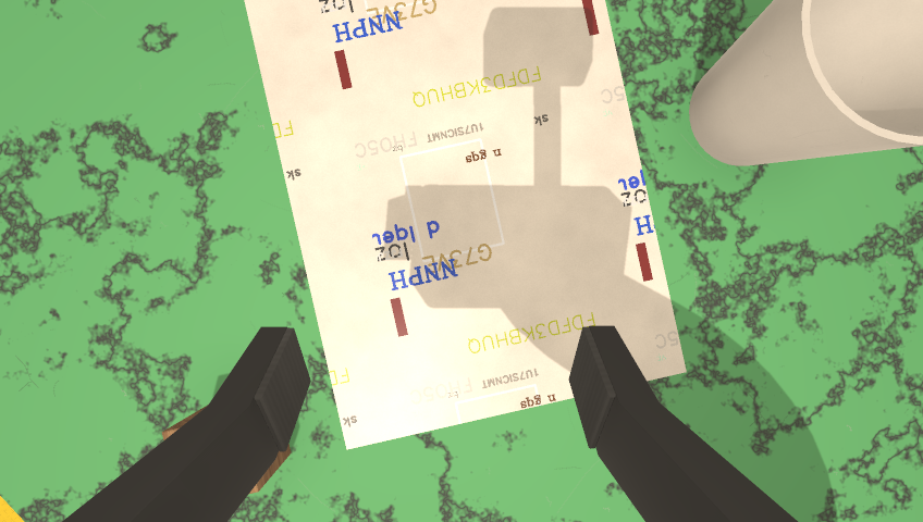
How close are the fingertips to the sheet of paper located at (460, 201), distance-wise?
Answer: 0.140 metres.
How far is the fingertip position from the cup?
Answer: 0.173 metres.
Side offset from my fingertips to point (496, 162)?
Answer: Right by 0.030 metres.
